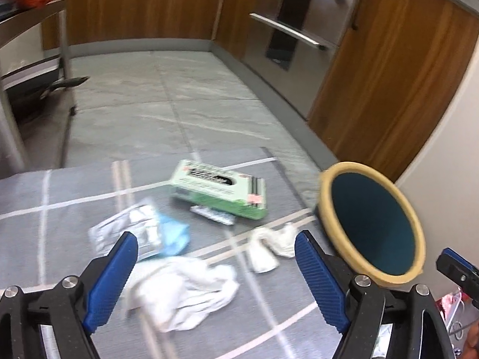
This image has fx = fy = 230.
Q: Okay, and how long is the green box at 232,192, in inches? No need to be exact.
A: 5 inches end to end.
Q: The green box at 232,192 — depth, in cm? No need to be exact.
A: Approximately 31 centimeters.
